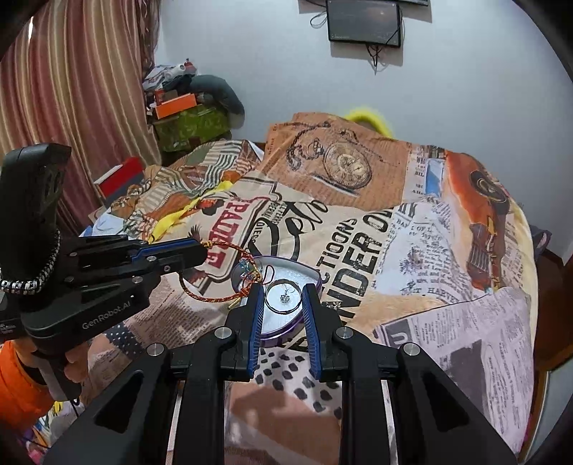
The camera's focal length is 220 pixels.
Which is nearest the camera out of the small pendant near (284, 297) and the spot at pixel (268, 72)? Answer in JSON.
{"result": "small pendant near (284, 297)"}

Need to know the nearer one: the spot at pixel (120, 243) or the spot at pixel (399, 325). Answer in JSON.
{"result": "spot at pixel (120, 243)"}

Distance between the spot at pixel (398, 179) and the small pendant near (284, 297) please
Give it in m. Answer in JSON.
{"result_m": 0.469}

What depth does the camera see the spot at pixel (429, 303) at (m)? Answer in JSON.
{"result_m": 0.187}

